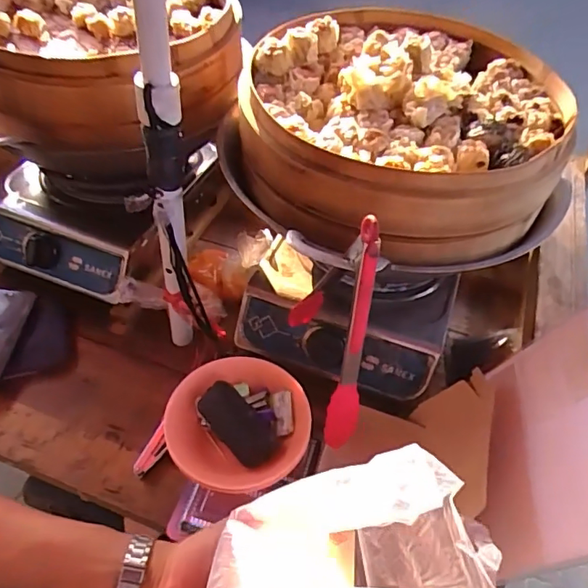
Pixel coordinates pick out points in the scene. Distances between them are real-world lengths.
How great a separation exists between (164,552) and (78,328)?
1.472ft

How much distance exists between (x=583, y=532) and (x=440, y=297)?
353mm

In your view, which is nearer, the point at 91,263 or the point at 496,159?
the point at 496,159

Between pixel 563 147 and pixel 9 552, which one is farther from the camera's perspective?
pixel 563 147

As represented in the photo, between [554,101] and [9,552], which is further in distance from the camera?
[554,101]

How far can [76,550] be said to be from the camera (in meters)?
0.426

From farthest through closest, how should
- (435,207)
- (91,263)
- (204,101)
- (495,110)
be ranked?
(91,263) → (204,101) → (495,110) → (435,207)

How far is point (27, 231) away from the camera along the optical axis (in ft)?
2.581

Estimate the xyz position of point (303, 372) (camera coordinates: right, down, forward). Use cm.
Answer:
(1.4, 10.8, 71.6)

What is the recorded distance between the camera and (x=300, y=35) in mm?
656

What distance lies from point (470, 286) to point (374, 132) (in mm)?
398

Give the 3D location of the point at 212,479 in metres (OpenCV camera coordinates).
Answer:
(-0.092, 0.208, 0.580)

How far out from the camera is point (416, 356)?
666mm

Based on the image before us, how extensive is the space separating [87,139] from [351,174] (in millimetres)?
348

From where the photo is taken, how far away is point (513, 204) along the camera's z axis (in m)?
0.548

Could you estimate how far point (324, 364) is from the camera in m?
0.697

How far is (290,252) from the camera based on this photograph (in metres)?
0.758

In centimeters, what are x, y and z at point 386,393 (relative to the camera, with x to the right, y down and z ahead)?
(12.1, 13.0, 68.0)

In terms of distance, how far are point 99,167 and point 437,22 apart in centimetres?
50.6

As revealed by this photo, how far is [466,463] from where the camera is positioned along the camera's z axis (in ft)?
1.723

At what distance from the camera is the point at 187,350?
0.787 meters

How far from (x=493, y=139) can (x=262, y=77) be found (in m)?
0.282

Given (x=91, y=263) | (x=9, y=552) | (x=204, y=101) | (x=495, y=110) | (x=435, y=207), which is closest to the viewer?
(x=9, y=552)
